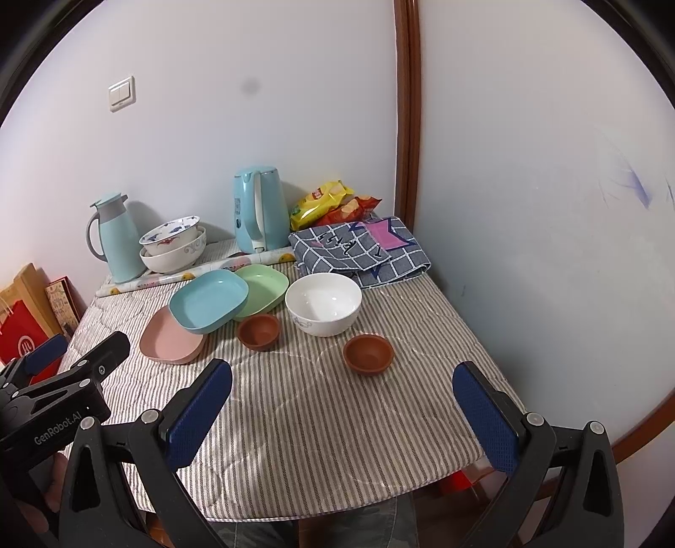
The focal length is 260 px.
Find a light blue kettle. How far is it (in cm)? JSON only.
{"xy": [261, 210], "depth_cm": 55.1}
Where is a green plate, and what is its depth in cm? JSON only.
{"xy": [268, 286], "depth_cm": 51.6}
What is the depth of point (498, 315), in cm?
49.3
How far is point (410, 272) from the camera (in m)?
0.521
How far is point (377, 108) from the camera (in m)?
0.613
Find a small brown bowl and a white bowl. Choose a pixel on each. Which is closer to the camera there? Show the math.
Small brown bowl: pixel (369, 354), depth ≈ 37.8 cm
White bowl: pixel (322, 303), depth ≈ 45.2 cm
Compare the depths: 37.8 < 45.2
Answer: small brown bowl
